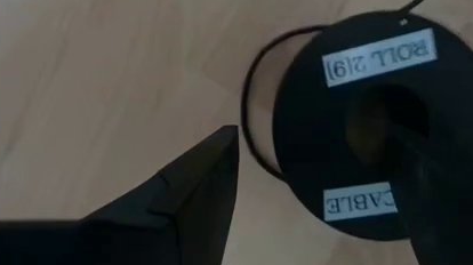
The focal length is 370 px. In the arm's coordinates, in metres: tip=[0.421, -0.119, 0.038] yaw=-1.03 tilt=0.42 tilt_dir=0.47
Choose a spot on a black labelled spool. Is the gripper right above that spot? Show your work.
Black labelled spool: pixel (312, 127)
Spot straight below the gripper: (311, 143)
Gap right in the picture ~ 0.000 m
Gap up in the picture ~ 0.004 m
Picture right, in the arm's axes = (cos(yaw), sin(yaw)) = (cos(-1.03), sin(-1.03)) = (0.515, -0.857)
Picture up, in the arm's axes = (-sin(yaw), cos(yaw)) = (0.857, 0.515)
Move = gap right * picture right + gap up * picture up = 0.000 * (0.515, -0.857) + 0.004 * (0.857, 0.515) = (0.003, 0.002) m
Target = tip + move = (0.421, -0.119) + (0.003, 0.002) = (0.424, -0.117) m
Distance to move = sqrt(0.003**2 + 0.002**2) = 0.004 m
Lined up (within 0.02 m)? 0.004 < 0.02, so yes
